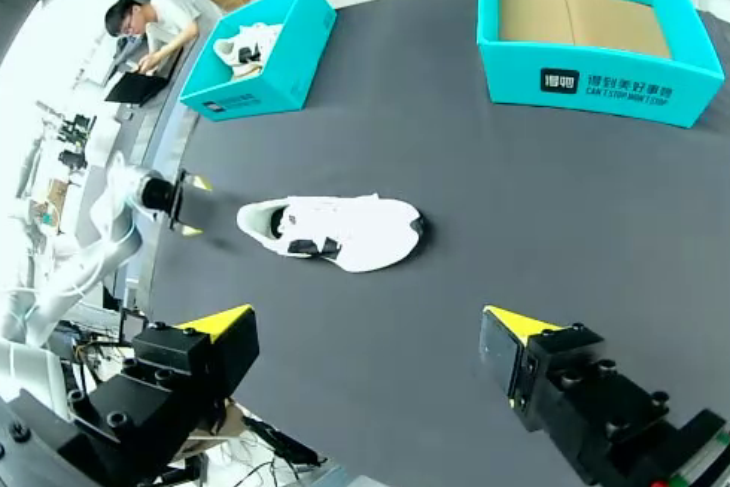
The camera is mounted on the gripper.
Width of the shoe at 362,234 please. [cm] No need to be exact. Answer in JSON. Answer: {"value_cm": 10}
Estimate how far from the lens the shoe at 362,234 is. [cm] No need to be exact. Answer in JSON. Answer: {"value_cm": 45}
